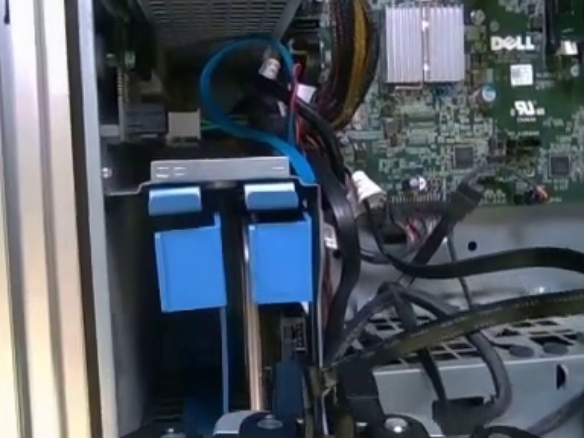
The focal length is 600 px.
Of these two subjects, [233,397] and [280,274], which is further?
[233,397]

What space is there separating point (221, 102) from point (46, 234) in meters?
0.143

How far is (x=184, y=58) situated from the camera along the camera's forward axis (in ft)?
0.852

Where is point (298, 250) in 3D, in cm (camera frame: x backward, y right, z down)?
(-19.6, 0.2, 1.0)

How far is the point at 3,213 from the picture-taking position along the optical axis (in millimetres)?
330

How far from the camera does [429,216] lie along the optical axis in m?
0.337

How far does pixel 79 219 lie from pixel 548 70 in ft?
0.919

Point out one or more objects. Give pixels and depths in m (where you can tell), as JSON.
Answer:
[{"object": "disk", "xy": [274, 245], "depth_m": 0.194}, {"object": "dark wire", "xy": [469, 317]}, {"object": "drive cage", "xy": [218, 174], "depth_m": 0.190}]

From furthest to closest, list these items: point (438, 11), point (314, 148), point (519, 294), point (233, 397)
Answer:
point (519, 294) > point (438, 11) > point (314, 148) > point (233, 397)

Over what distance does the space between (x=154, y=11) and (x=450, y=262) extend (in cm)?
22.7

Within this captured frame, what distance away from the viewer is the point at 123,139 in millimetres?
198

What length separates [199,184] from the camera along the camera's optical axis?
0.190 meters

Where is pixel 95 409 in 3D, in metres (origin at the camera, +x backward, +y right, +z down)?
(-0.181, -0.060, 0.058)

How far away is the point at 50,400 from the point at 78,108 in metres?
0.232

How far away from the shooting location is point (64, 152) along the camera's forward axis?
332mm

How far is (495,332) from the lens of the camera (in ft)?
1.030

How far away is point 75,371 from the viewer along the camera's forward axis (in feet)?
1.124

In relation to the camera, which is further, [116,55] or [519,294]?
[519,294]
